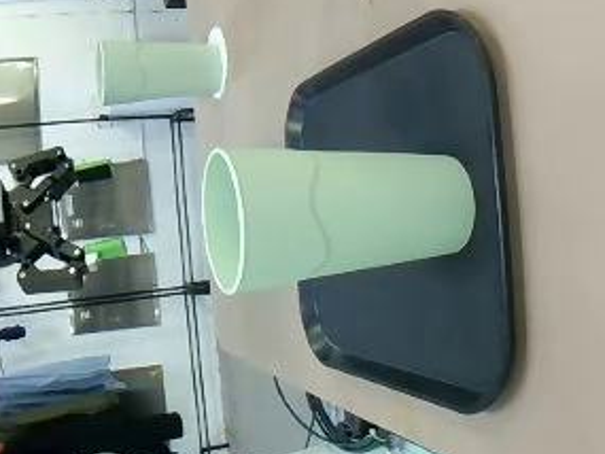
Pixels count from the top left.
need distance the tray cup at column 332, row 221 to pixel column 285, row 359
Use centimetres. 44.5 centimetres
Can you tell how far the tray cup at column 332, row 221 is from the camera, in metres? 0.441 metres
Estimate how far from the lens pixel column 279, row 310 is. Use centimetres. 86.6 centimetres
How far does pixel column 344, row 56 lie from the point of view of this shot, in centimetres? 64.8 centimetres
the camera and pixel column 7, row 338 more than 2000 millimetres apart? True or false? True
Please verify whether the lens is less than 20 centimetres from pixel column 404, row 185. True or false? False
